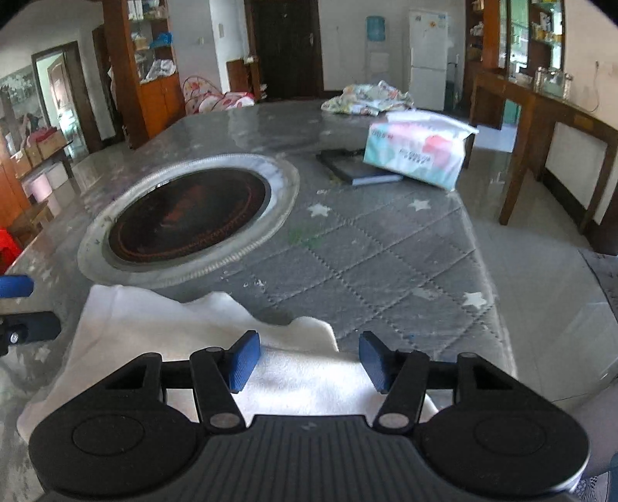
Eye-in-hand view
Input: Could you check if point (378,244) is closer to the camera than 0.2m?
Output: nope
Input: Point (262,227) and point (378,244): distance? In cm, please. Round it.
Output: The distance is about 12cm.
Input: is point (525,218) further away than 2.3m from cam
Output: nope
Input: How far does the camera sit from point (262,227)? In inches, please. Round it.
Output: About 12in.
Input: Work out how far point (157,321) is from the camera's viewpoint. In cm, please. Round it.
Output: Somewhere near 17cm.
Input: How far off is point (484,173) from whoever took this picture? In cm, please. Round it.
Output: That's 182cm.
